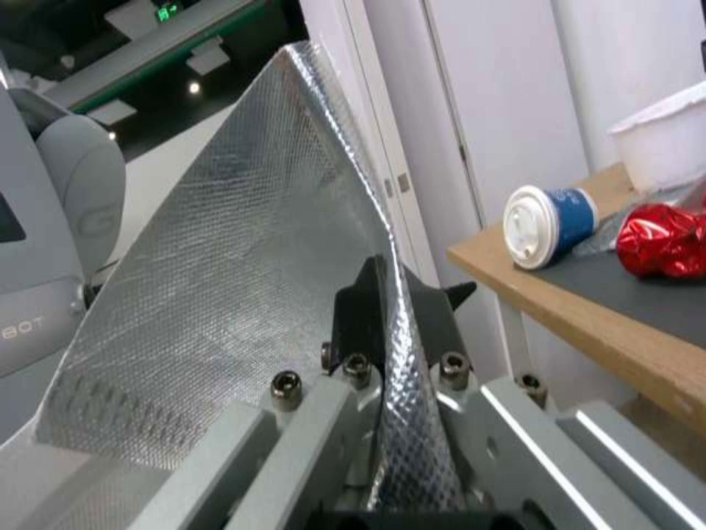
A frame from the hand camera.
Tell me: point column 373, row 421 or point column 348, row 60, which is nearer the camera? Tell me briefly. Point column 373, row 421, I think.
Tell me: point column 409, row 82 or point column 154, row 400, which is nearer the camera? Tell me briefly. Point column 154, row 400, I think.
Tell me: point column 138, row 208 or point column 535, row 448, which is nearer the camera? Tell me briefly. Point column 535, row 448, I think.
